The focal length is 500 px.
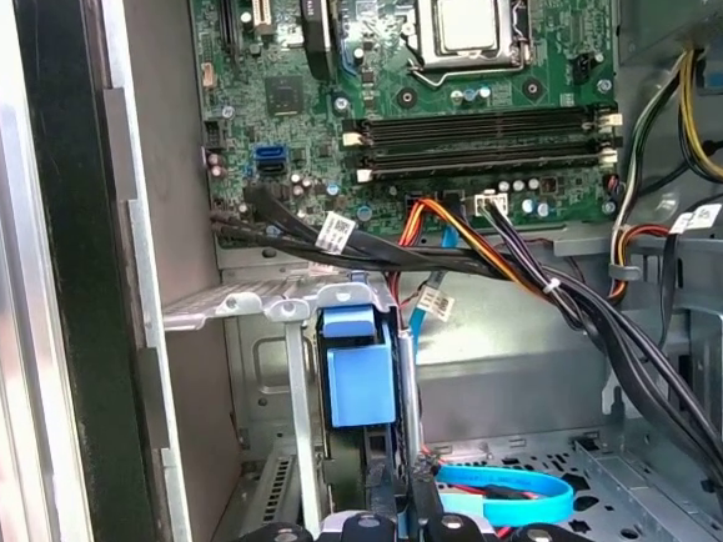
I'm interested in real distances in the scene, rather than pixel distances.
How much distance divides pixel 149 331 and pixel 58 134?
60 mm

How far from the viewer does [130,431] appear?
14.5 centimetres

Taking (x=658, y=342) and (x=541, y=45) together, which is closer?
(x=658, y=342)

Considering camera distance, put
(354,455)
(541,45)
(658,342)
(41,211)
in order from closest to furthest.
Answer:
(41,211), (354,455), (658,342), (541,45)

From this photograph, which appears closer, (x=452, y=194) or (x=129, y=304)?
(x=129, y=304)

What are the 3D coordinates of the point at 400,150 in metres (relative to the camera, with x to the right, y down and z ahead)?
(0.023, -0.070, 0.291)

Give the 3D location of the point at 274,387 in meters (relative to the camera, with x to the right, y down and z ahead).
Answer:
(-0.056, 0.075, 0.317)

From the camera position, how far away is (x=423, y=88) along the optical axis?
290 millimetres

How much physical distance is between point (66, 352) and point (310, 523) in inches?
3.80

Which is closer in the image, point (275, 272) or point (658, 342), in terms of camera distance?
point (658, 342)

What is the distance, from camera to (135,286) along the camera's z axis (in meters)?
0.146

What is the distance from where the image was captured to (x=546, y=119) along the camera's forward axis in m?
0.289

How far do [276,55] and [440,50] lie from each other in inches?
3.72

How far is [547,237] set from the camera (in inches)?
12.21

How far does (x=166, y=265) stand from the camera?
0.735ft

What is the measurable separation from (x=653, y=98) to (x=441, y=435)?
24.6 centimetres

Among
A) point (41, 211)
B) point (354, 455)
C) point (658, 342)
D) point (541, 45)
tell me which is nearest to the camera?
point (41, 211)

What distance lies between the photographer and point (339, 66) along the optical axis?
0.288m

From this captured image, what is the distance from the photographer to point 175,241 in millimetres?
237

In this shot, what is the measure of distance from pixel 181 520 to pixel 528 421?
244mm

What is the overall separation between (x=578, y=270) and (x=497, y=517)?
0.657 ft

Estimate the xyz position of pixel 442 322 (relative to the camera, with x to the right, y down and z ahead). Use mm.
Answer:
(53, 34, 321)

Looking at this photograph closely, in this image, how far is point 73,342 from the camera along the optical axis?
141mm
